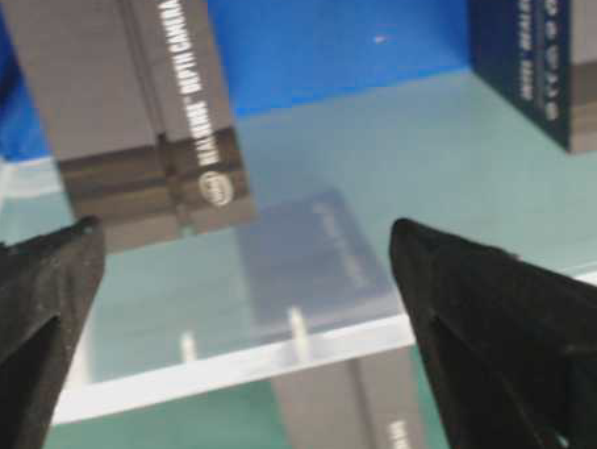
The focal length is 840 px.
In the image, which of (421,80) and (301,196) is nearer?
(301,196)

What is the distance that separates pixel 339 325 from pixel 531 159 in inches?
4.36

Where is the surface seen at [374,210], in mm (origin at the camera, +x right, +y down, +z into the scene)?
(25, -5, 285)

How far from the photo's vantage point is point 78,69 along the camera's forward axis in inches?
8.99

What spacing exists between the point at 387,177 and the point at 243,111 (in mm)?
69

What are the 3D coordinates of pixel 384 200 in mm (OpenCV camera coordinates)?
(29, -8, 290)

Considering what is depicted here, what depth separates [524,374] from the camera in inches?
4.06

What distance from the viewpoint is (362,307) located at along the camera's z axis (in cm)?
23.5

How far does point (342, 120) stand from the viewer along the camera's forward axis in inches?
13.07

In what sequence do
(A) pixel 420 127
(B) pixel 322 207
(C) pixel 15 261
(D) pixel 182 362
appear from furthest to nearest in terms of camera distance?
(A) pixel 420 127 → (B) pixel 322 207 → (D) pixel 182 362 → (C) pixel 15 261

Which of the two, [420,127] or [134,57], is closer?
[134,57]

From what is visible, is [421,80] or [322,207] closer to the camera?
[322,207]

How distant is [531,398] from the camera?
101 mm

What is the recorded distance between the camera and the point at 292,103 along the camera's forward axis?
33.9 centimetres

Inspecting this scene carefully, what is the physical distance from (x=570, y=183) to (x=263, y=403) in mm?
208

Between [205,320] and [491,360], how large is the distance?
135 mm

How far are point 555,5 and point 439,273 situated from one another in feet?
0.485

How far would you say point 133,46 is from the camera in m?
0.229

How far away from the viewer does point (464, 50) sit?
13.33 inches

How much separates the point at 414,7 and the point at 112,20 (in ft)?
0.470

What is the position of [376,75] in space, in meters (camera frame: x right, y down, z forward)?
(0.031, -0.060, 0.339)

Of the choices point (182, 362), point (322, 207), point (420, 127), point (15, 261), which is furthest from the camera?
point (420, 127)

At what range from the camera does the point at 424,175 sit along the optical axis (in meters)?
0.300
